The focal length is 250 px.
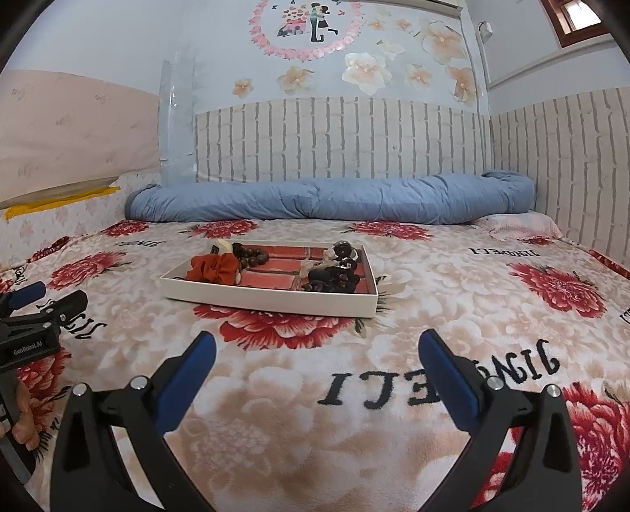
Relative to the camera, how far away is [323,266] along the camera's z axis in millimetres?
401

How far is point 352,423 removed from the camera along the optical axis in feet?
0.524

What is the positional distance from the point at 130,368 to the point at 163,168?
1518 millimetres

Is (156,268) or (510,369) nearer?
(510,369)

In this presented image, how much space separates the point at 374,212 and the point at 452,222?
327 mm

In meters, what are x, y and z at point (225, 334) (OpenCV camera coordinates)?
(-0.109, 0.095, 0.276)

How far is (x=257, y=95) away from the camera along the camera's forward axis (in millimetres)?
1192

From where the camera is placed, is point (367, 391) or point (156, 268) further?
point (156, 268)

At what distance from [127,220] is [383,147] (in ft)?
4.750

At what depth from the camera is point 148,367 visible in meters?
0.203

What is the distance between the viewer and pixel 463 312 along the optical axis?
0.975 feet

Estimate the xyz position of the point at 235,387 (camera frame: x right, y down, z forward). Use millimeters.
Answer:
(-74, 122, 197)

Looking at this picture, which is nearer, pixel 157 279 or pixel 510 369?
pixel 510 369

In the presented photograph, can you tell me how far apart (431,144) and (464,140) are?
0.768 feet

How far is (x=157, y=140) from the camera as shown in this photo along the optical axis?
1195mm

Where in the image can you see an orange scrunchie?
(213, 267)

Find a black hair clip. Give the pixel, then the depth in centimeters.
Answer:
(333, 276), 36.1 centimeters

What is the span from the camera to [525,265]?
0.455m

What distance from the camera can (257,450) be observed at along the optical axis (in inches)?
5.12
